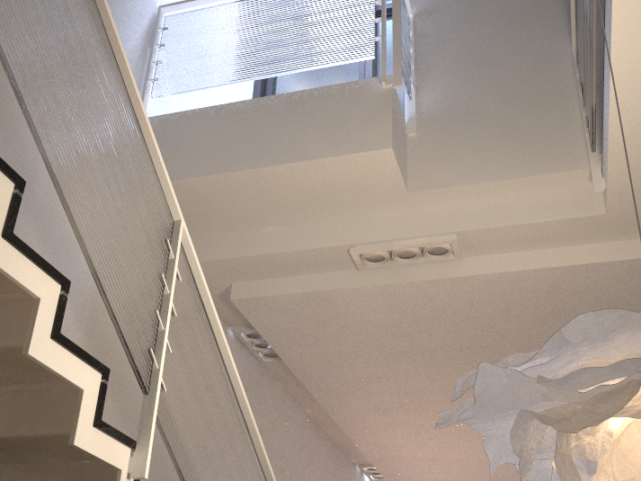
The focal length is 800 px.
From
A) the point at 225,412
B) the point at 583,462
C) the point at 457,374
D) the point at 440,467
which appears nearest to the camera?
the point at 583,462

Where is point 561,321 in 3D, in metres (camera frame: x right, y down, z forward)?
(1.60, 0.54, 5.32)

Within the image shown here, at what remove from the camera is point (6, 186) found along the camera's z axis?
2.18 m

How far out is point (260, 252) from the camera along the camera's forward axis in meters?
4.95

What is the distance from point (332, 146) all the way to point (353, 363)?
2241 mm

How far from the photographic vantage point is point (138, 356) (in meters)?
2.66

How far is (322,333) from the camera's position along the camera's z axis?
221 inches

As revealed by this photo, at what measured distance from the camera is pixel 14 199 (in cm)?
219

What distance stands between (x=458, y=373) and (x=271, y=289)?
1.87m

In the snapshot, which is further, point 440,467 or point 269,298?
point 440,467

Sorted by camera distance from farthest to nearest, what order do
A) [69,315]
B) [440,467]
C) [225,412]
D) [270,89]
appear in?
1. [440,467]
2. [270,89]
3. [69,315]
4. [225,412]

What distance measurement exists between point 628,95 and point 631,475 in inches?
87.4

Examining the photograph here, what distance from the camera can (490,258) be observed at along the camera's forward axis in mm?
4829

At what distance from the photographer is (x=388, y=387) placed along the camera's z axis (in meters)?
6.52

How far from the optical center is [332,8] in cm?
488

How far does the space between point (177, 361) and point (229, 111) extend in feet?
7.25

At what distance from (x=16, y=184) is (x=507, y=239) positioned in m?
3.15

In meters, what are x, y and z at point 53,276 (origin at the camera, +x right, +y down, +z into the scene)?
(-0.78, 0.11, 2.32)

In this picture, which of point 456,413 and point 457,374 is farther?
point 457,374

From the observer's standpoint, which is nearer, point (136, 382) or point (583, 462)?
point (583, 462)

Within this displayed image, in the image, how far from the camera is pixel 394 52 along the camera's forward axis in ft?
15.1

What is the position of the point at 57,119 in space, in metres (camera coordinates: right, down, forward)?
(-0.78, -0.36, 2.37)

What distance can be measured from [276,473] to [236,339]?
130 centimetres
